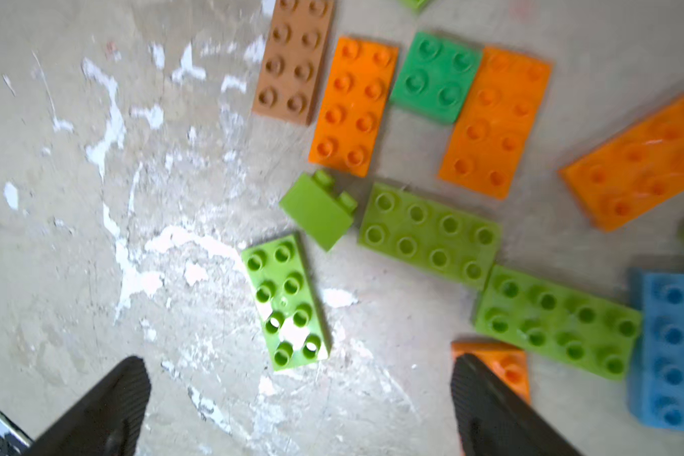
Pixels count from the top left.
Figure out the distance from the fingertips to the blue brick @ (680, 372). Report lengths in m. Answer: about 0.176 metres
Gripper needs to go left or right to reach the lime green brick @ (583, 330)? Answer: right
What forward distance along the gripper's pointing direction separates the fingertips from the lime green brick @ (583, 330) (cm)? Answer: about 4.9 centimetres
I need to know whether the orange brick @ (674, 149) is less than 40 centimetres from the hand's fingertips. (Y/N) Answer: Y
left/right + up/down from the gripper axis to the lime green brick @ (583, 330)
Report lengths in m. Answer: right 0.130 metres, down 0.038 metres
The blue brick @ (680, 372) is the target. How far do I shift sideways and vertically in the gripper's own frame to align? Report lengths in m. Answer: right 0.165 metres, down 0.047 metres
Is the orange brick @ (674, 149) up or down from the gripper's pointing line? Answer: up
